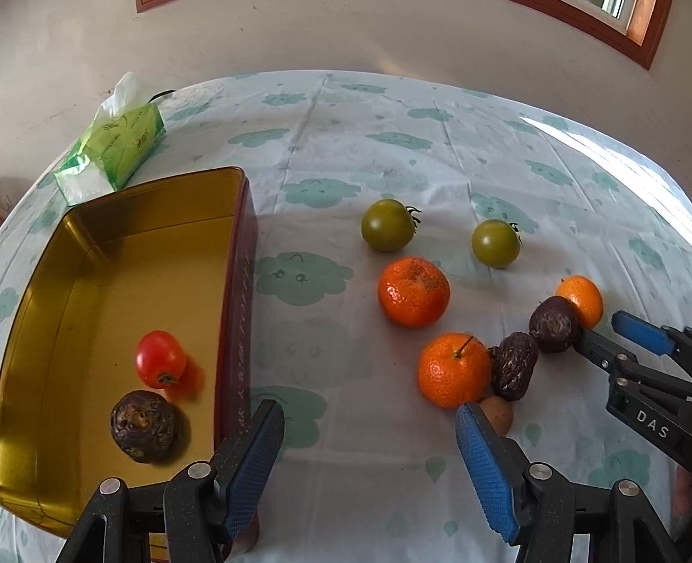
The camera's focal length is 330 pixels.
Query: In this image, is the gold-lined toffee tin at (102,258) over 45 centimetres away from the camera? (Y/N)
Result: N
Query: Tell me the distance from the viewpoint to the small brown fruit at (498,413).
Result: 14.2 centimetres
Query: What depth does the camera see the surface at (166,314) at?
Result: 19.8 centimetres
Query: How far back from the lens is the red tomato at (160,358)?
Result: 15.2 centimetres
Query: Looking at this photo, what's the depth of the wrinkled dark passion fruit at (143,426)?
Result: 12.9 centimetres
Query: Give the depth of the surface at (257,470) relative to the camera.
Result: 8.1 centimetres
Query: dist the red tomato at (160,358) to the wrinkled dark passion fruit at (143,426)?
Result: 3.8 centimetres
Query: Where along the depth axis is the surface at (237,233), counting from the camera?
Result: 17.5 centimetres
